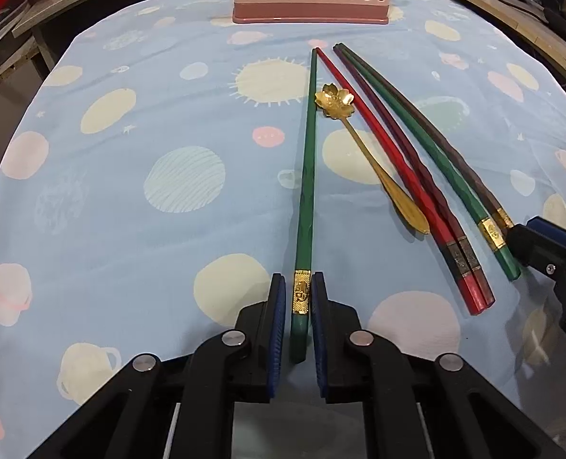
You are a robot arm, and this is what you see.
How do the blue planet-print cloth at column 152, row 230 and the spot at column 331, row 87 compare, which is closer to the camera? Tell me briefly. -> I'd say the blue planet-print cloth at column 152, row 230.
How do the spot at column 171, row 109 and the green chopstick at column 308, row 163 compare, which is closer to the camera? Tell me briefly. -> I'd say the green chopstick at column 308, row 163.
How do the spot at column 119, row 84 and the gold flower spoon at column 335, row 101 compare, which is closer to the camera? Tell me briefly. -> I'd say the gold flower spoon at column 335, row 101.
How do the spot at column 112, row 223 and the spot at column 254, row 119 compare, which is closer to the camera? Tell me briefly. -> I'd say the spot at column 112, row 223.
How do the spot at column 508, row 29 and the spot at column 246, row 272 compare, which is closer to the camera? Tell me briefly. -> I'd say the spot at column 246, row 272.
